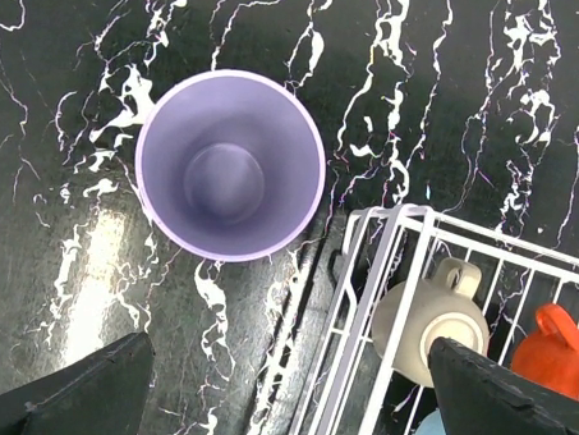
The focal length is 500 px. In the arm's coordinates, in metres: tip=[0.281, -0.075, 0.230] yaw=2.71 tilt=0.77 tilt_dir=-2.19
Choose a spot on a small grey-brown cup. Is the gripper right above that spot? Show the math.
Small grey-brown cup: at (432, 320)
Going straight down, the gripper lands at: (240, 273)
Offset right in the image ≈ 0.103 m
Offset up in the image ≈ -0.019 m
Image right, in the arm's axes = (cos(yaw), sin(yaw)) = (cos(2.71), sin(2.71)) = (-0.908, 0.418)
Image up, in the arm's axes = (-sin(yaw), cos(yaw)) = (-0.418, -0.908)
Move = offset right × image right + offset up × image up = 0.103 × (-0.908, 0.418) + (-0.019) × (-0.418, -0.908) = (-0.086, 0.060) m
Target = tip + move = (0.281, -0.075) + (-0.086, 0.060) = (0.195, -0.015) m
Distance to move = √((-0.086)² + 0.060²) = 0.105 m
Lined up (within 0.02 m)? 0.105 ≥ 0.02, so no
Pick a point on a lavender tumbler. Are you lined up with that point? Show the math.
Lavender tumbler: at (229, 164)
Going straight down, the gripper lands at: (240, 273)
Offset right in the image ≈ -0.009 m
Offset up in the image ≈ 0.077 m
Image right, in the arm's axes = (cos(yaw), sin(yaw)) = (cos(2.71), sin(2.71)) = (-0.908, 0.418)
Image up, in the arm's axes = (-sin(yaw), cos(yaw)) = (-0.418, -0.908)
Move = offset right × image right + offset up × image up = -0.009 × (-0.908, 0.418) + 0.077 × (-0.418, -0.908) = (-0.024, -0.074) m
Target = tip + move = (0.281, -0.075) + (-0.024, -0.074) = (0.257, -0.149) m
Distance to move = √((-0.024)² + (-0.074)²) = 0.078 m
Lined up (within 0.02 m)? 0.078 ≥ 0.02, so no
